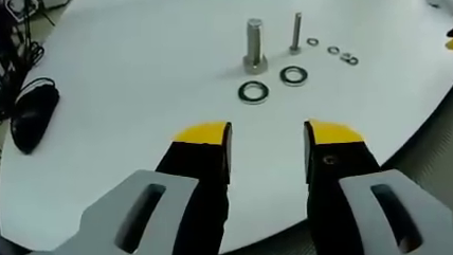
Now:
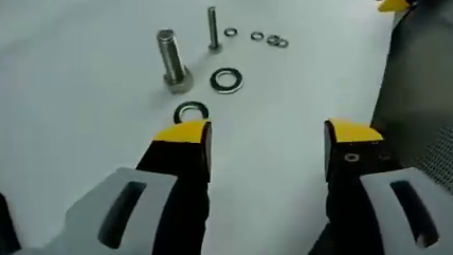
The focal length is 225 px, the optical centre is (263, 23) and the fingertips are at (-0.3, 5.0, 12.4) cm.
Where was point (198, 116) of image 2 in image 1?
[258, 95]
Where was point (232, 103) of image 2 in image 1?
[292, 94]
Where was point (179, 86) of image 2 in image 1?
[253, 67]
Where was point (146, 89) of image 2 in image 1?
[224, 63]
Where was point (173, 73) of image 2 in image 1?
[252, 55]
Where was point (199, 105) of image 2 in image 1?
[263, 86]
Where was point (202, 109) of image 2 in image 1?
[264, 90]
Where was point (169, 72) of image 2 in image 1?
[250, 53]
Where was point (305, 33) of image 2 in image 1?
[377, 58]
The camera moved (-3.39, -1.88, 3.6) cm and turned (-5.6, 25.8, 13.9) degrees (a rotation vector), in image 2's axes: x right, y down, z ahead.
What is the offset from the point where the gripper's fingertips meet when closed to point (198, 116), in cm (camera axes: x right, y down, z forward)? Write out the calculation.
Match in image 1: (258, 95)
Lens distortion: too large to triangulate
Depth by eye ~ 19.4 cm
Right of the camera ~ -6.2 cm
Down from the camera ~ 8.9 cm
Offset = (right, down, depth) - fingertips = (-6.2, 8.9, 19.4) - (-0.3, 5.0, 12.4) = (-5.9, 3.9, 7.0) cm
Between the fingers? no
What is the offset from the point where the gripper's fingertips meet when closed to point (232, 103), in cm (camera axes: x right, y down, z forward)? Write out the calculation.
Match in image 1: (292, 94)
Lens distortion: too large to triangulate
Depth by eye ~ 21.1 cm
Right of the camera ~ -3.1 cm
Down from the camera ~ 7.9 cm
Offset = (right, down, depth) - fingertips = (-3.1, 7.9, 21.1) - (-0.3, 5.0, 12.4) = (-2.8, 2.9, 8.7) cm
Between the fingers? no
